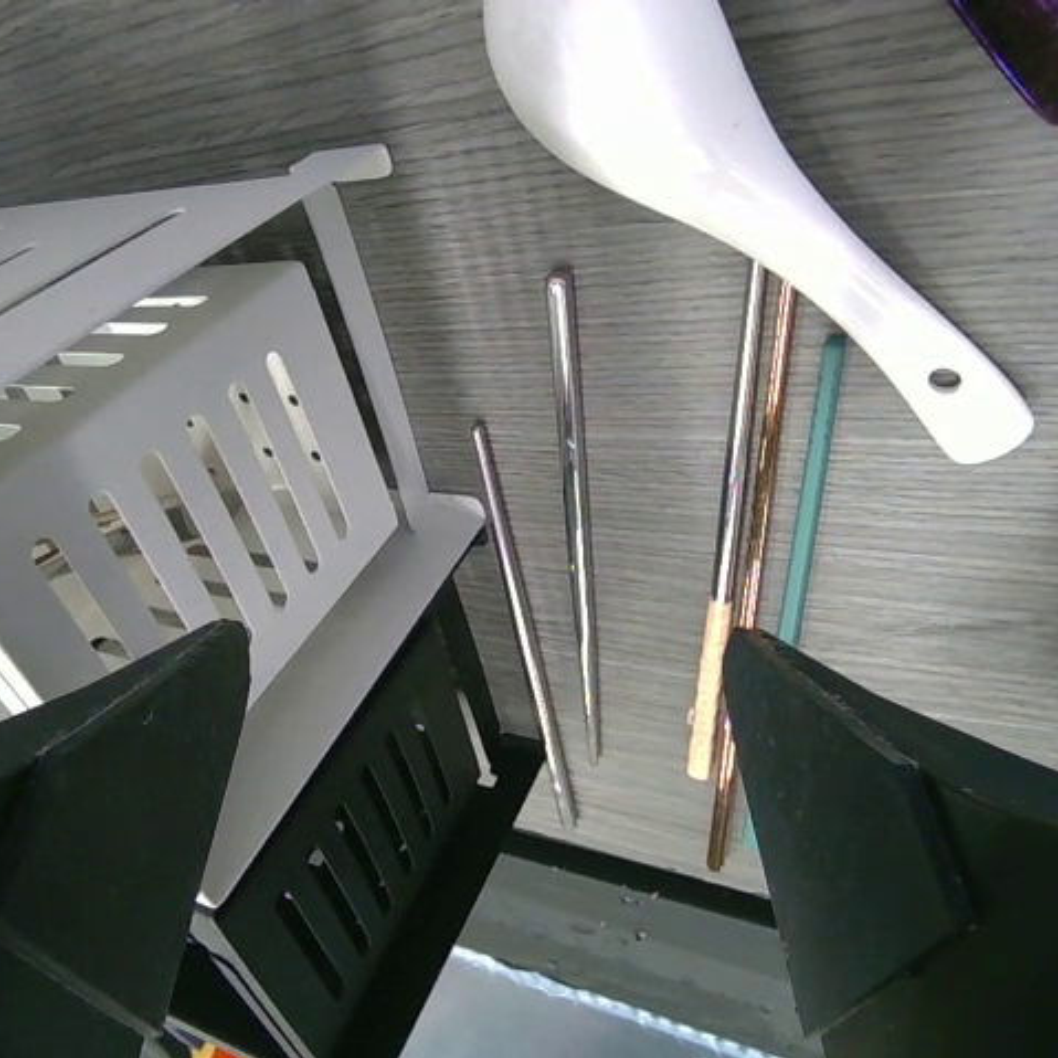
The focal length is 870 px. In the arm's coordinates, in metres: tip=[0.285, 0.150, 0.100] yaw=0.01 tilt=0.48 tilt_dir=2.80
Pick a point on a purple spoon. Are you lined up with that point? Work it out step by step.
Purple spoon: pixel (1041, 43)
Spot straight below the gripper: (644, 397)
Error right in the picture ≈ 0.056 m
Error up in the picture ≈ 0.082 m
Picture right, in the arm's axes = (cos(yaw), sin(yaw)) = (cos(0.01), sin(0.01)) = (1.000, 0.010)
Picture up, in the arm's axes = (-sin(yaw), cos(yaw)) = (-0.010, 1.000)
Move = error right × picture right + error up × picture up = 0.056 × (1.000, 0.010) + 0.082 × (-0.010, 1.000) = (0.055, 0.083) m
Target = tip + move = (0.285, 0.150) + (0.055, 0.083) = (0.340, 0.233) m
Length of the move = √(0.055² + 0.083²) = 0.100 m
Lined up (within 0.02 m)? 0.100 ≥ 0.02, so no
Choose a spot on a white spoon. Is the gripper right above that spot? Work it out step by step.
White spoon: pixel (635, 89)
Spot straight below the gripper: (644, 397)
Error right in the picture ≈ -0.003 m
Error up in the picture ≈ 0.072 m
Picture right, in the arm's axes = (cos(yaw), sin(yaw)) = (cos(0.01), sin(0.01)) = (1.000, 0.010)
Picture up, in the arm's axes = (-sin(yaw), cos(yaw)) = (-0.010, 1.000)
Move = error right × picture right + error up × picture up = -0.003 × (1.000, 0.010) + 0.072 × (-0.010, 1.000) = (-0.004, 0.072) m
Target = tip + move = (0.285, 0.150) + (-0.004, 0.072) = (0.281, 0.222) m
Length of the move = √((-0.004)² + 0.072²) = 0.072 m
Lined up (within 0.02 m)? 0.072 ≥ 0.02, so no
